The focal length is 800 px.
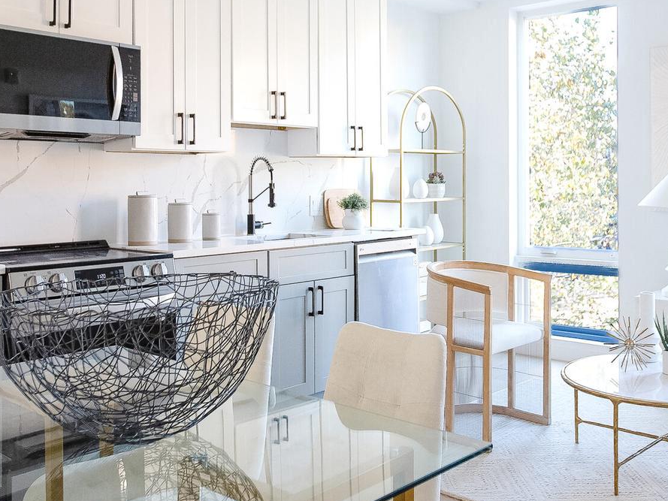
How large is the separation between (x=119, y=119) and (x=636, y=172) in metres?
3.14

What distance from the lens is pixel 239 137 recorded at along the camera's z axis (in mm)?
4511

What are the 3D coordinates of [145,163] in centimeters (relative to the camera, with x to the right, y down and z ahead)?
(-93, -44, 406)

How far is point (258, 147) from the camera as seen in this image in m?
4.59

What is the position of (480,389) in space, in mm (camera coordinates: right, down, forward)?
(878, 816, 4724)

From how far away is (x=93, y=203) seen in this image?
3.87m

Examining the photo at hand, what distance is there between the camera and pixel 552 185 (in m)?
5.43

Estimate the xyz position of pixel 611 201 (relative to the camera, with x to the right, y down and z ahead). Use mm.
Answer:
(1845, -326, 5121)

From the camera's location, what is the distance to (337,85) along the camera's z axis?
4.59 m

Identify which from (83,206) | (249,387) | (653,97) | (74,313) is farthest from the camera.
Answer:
(653,97)

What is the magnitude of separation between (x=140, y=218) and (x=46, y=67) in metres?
0.86

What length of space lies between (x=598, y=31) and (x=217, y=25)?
2636 millimetres

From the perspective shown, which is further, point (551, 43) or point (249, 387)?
point (551, 43)

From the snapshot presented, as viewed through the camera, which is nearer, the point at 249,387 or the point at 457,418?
the point at 249,387

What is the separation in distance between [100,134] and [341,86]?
1.61 meters

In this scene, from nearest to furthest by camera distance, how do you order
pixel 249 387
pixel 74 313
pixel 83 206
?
pixel 74 313
pixel 249 387
pixel 83 206

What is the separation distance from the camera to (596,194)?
17.1 ft

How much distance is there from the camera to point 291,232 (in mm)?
4788

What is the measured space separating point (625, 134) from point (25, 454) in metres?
4.22

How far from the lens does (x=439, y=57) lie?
5857 millimetres

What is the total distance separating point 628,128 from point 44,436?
163 inches

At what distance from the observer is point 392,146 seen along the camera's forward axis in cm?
539

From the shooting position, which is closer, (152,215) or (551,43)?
(152,215)
